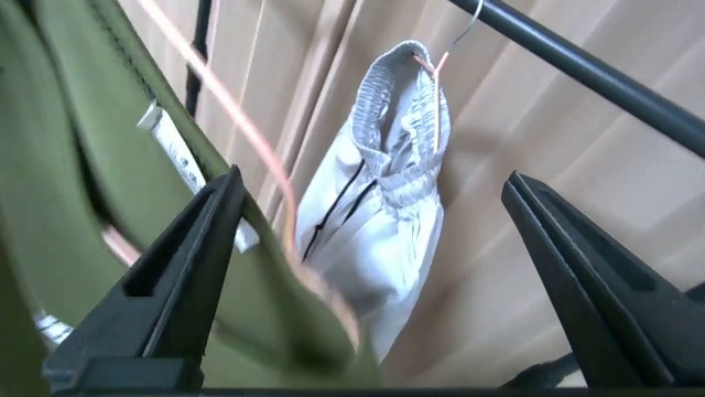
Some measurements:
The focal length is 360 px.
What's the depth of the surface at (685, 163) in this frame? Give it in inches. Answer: 18.0 inches
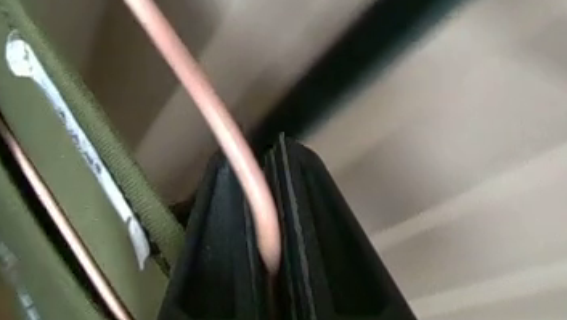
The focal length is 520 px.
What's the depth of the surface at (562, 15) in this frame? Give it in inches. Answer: 17.8 inches
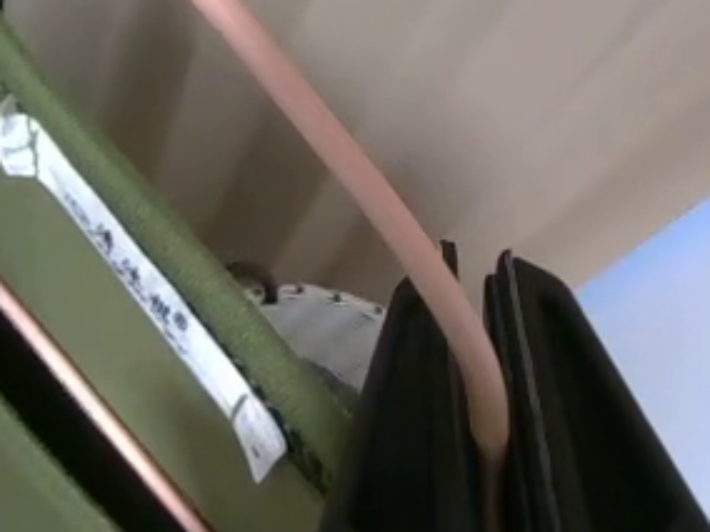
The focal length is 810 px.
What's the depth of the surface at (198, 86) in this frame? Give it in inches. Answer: 36.7 inches
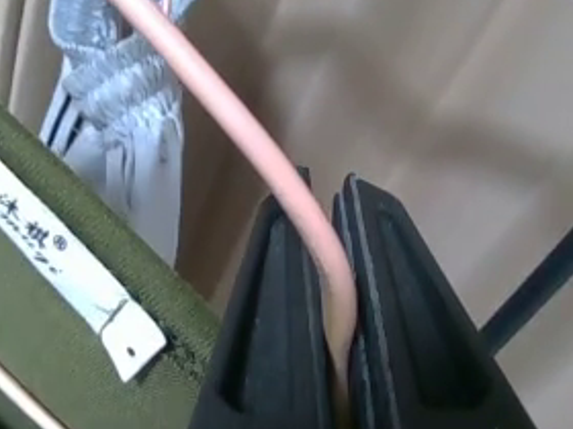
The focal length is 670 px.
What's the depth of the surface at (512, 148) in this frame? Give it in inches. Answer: 24.4 inches
